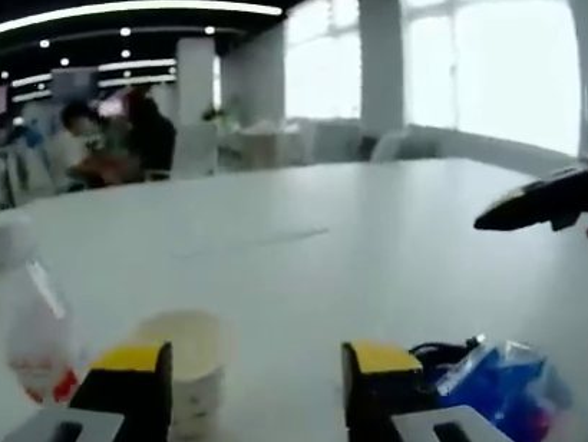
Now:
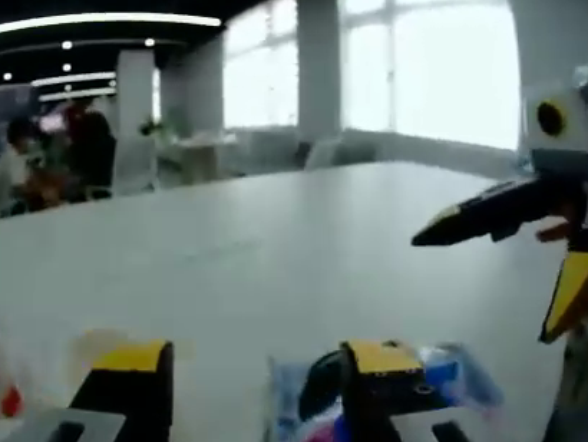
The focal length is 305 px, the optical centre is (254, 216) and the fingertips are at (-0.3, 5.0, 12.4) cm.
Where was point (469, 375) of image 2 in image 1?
[548, 375]
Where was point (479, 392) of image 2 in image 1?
[552, 393]
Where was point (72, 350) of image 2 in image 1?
[136, 332]
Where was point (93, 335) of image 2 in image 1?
[163, 316]
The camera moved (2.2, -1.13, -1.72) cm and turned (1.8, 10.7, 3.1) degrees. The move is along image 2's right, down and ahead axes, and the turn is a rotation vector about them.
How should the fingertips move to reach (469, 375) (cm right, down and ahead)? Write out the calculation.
Same point in image 1: (548, 375)
Lens distortion: too large to triangulate
Depth ~ 20.5 cm
Right of the camera ~ 20.3 cm
Down from the camera ~ 15.0 cm
From the fingertips = (right, down, depth) - fingertips = (20.3, 15.0, 20.5) - (-0.3, 5.0, 12.4) = (20.6, 10.0, 8.1) cm
Between the fingers? no
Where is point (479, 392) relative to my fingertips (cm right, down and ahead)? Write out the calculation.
Same point in image 1: (552, 393)
Lens distortion: too large to triangulate
Depth ~ 18.3 cm
Right of the camera ~ 20.3 cm
Down from the camera ~ 15.9 cm
From the fingertips = (right, down, depth) - fingertips = (20.3, 15.9, 18.3) - (-0.3, 5.0, 12.4) = (20.6, 10.9, 5.9) cm
Between the fingers? no
